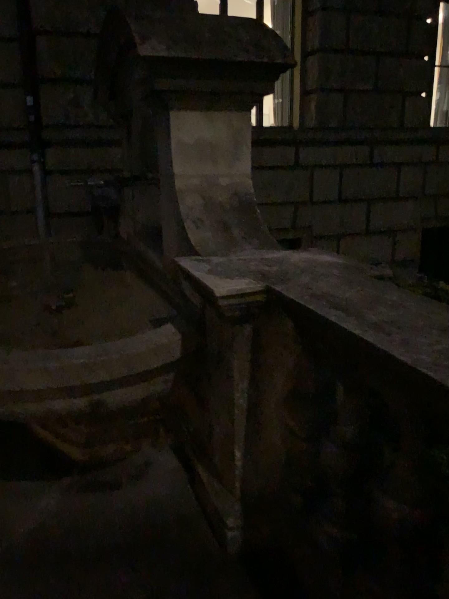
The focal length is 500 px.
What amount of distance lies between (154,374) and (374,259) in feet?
3.08

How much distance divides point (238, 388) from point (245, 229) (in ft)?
2.71

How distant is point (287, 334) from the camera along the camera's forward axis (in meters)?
1.73

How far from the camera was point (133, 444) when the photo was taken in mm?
2547

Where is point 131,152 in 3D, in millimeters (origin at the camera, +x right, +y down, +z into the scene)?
(-651, -990, 3512)

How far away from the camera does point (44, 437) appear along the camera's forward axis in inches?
101

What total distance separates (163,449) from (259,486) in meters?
0.78

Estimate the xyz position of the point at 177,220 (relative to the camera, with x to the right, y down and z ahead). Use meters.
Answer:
(-0.23, -0.36, 2.47)

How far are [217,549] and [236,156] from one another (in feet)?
5.68

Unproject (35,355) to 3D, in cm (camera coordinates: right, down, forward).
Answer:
(-64, 21, 170)

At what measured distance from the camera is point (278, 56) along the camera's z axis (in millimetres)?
2324

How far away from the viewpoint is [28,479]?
2357mm

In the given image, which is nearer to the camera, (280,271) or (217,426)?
(280,271)

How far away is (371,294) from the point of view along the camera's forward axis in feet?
4.64

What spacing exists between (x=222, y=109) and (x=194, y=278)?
3.28 ft

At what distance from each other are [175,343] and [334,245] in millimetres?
808

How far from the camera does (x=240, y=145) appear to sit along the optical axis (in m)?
2.43

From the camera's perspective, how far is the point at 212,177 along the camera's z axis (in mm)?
2400

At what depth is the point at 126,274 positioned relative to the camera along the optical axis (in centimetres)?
402
